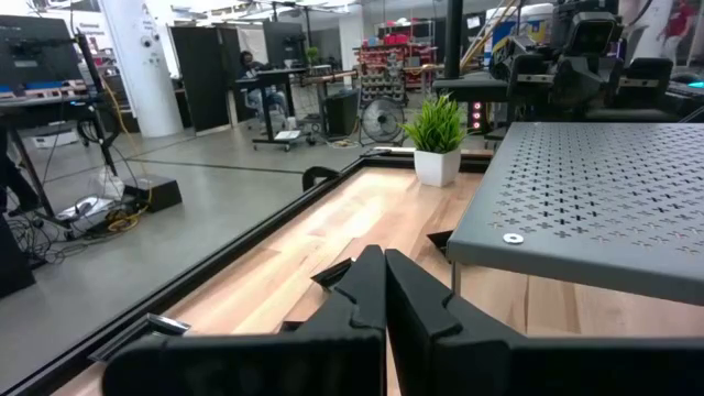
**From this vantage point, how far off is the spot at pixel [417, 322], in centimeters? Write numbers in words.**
seven centimetres

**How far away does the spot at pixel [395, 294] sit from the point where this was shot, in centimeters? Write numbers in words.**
eight centimetres

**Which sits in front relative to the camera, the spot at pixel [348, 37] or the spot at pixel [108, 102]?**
the spot at pixel [108, 102]

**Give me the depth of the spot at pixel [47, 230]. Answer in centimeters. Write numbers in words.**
two hundred sixty-seven centimetres

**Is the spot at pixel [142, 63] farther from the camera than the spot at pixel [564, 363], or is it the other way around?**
the spot at pixel [142, 63]

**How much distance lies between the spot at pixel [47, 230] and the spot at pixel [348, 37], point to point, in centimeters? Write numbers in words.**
three hundred seventy-one centimetres

